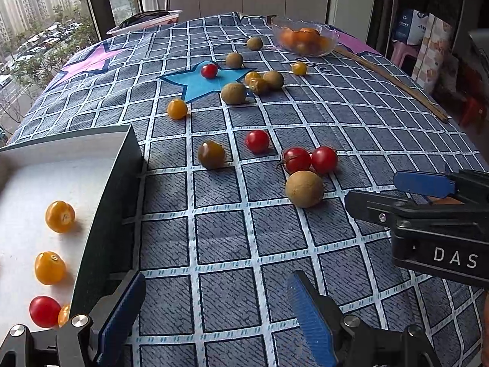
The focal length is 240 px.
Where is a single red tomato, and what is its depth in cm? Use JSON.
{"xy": [257, 141], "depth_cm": 18.5}
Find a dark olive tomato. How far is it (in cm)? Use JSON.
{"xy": [211, 154], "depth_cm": 17.7}
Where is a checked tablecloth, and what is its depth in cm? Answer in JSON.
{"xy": [226, 231], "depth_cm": 15.8}
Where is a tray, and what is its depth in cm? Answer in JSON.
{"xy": [107, 193], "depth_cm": 14.0}
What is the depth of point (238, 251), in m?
0.149
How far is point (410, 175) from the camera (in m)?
0.149
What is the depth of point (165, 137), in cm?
21.2
